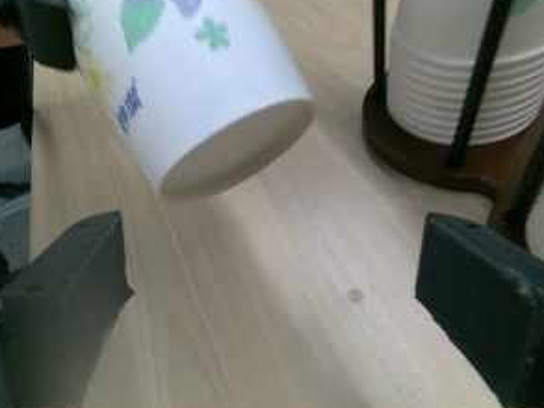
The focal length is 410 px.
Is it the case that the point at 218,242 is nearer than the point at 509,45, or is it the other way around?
the point at 509,45

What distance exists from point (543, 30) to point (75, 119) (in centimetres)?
29.6

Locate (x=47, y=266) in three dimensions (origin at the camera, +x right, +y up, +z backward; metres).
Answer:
(-0.041, -0.011, -0.069)

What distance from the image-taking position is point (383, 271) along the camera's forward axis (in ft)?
0.601

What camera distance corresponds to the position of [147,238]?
0.217 m

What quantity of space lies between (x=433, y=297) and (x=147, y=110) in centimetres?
8.1

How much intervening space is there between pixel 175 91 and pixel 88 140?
0.221m

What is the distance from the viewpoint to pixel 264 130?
109mm

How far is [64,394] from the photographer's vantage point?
6.4 centimetres

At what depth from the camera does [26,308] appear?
2.36 inches

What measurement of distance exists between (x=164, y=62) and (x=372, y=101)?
169 millimetres

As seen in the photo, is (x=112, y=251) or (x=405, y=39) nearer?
(x=112, y=251)

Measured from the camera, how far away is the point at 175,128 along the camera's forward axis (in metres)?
0.097

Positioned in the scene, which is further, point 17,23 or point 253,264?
point 253,264

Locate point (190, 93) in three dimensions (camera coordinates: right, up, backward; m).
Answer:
(-0.020, 0.027, -0.096)

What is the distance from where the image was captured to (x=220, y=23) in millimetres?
97

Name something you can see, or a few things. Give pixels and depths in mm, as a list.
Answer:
- cup [190, 89]: 96 mm

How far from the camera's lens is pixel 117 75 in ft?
0.331
